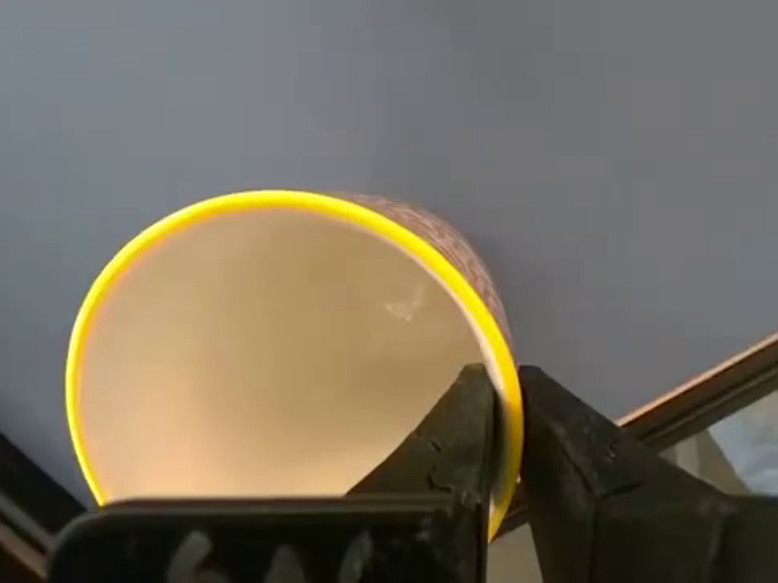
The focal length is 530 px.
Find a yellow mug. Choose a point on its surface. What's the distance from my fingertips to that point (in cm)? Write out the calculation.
Where the fingertips would meet: at (503, 387), depth: about 11.0 cm
Yellow mug: at (286, 318), depth: about 13.5 cm
Forward = object depth - fingertip depth = 13.5 - 11.0 = 2.5 cm
Right of the fingertips: about -5.4 cm
Down from the fingertips: about -1.3 cm
Distance = sqrt(forward^2 + right^2 + down^2) = sqrt(2.5^2 + (-5.4)^2 + (-1.3)^2) = 6.1 cm
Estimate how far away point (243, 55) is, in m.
0.18
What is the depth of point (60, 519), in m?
0.25
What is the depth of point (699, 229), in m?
0.19
